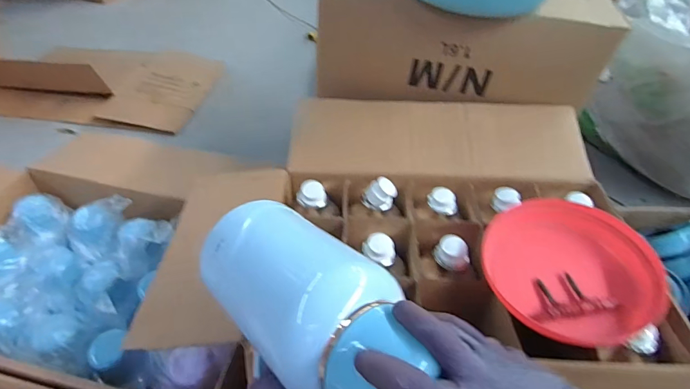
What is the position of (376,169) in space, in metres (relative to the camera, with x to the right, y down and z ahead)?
(0.060, -0.049, 0.775)

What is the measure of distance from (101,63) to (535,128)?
1.87 m

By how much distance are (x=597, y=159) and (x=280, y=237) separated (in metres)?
1.74

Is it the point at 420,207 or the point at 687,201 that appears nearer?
the point at 420,207

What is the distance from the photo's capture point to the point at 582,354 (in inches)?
20.66

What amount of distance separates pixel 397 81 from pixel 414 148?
0.557 ft

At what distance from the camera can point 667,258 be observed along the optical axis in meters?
0.85

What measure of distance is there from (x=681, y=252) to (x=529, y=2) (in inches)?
23.50

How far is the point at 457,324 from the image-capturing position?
289mm

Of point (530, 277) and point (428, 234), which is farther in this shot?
point (428, 234)

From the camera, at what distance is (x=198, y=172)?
0.85 metres

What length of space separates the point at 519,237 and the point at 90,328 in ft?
2.65

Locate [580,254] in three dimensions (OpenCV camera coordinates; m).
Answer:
(0.357, 0.091, 0.608)

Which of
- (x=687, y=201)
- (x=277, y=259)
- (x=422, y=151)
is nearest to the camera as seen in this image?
(x=277, y=259)

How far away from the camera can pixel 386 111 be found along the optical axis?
86.1cm

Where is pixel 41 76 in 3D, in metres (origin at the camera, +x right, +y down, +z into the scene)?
(-1.228, -0.478, 1.625)

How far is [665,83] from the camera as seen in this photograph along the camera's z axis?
1295 millimetres

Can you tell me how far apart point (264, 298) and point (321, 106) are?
22.94 inches

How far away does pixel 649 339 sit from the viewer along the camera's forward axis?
1.775 ft

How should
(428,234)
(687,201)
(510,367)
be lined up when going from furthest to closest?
(687,201)
(428,234)
(510,367)

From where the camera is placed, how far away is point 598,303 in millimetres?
546

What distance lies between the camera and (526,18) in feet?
2.41

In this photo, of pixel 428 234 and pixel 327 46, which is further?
pixel 327 46
